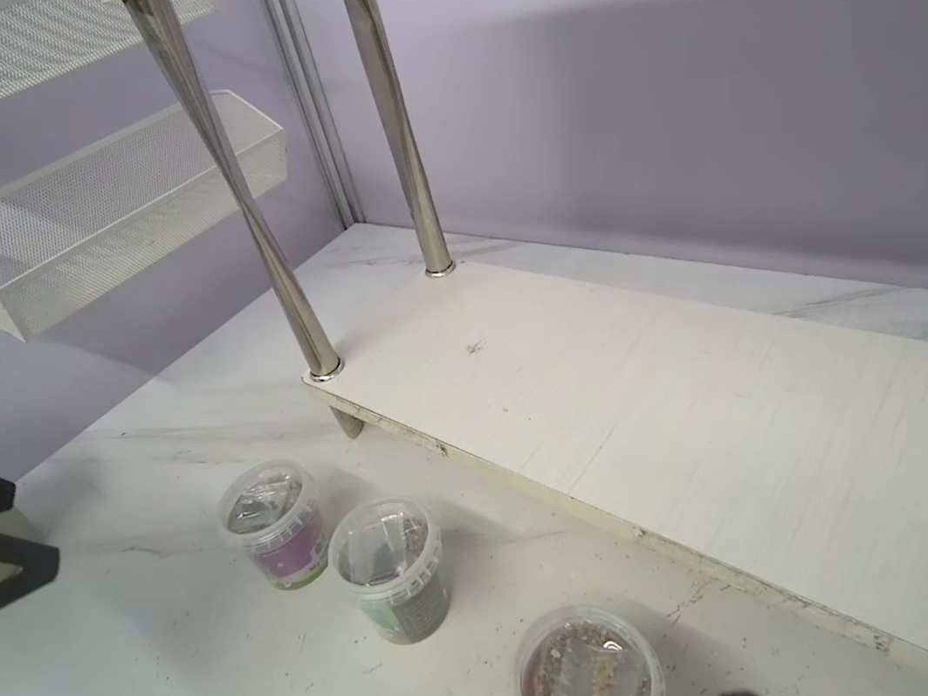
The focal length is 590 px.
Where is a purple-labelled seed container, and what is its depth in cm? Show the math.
Position in the image: (271, 524)
Endpoints: (224, 538), (322, 516)
Span in the image = sqrt((322 - 224)^2 + (538 - 516)^2) = 100 px
Real span: about 6.4 cm
Depth = focal length * real span / span in the image = 590 * 6.4 / 100 = 37.8 cm
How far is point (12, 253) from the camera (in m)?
0.59
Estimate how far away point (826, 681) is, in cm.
30.0
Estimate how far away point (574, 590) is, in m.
0.37
